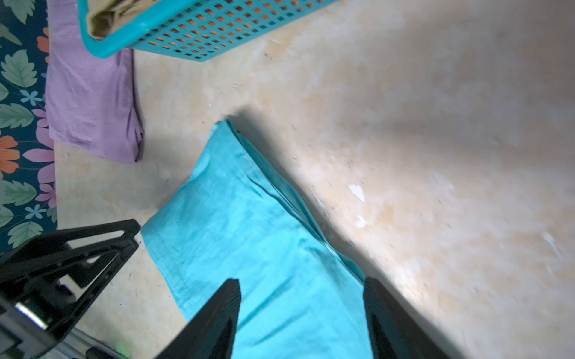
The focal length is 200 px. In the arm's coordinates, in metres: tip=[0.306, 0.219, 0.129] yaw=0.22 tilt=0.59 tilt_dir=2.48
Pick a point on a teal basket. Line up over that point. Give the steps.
Teal basket: at (202, 36)
Going straight down, the gripper lands at: (338, 227)
Error right in the picture ≈ -0.124 m
Error up in the picture ≈ 0.178 m
Picture right, in the arm's axes = (cos(yaw), sin(yaw)) = (cos(0.22), sin(0.22)) = (0.976, 0.218)
Picture up, in the arm's axes = (-sin(yaw), cos(yaw)) = (-0.218, 0.976)
Move = error right · picture right + error up · picture up = -0.124 · (0.976, 0.218) + 0.178 · (-0.218, 0.976) = (-0.160, 0.147) m
Goal = tip + move = (0.306, 0.219) + (-0.160, 0.147) = (0.146, 0.366) m
Distance to move = √((-0.160)² + 0.147²) = 0.217 m
Lined up before the move (within 0.02 m)? 0.217 ≥ 0.02, so no
